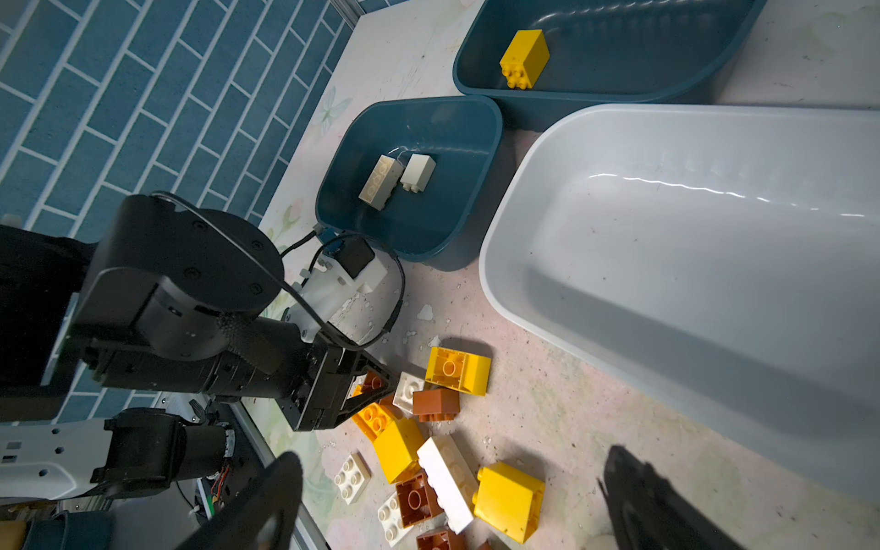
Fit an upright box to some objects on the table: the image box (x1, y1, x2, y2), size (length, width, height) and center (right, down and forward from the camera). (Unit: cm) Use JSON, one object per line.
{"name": "brown toy brick", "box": [396, 471, 443, 528], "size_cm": [3.9, 3.1, 2.5], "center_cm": [-1.5, 18.0, 26.3]}

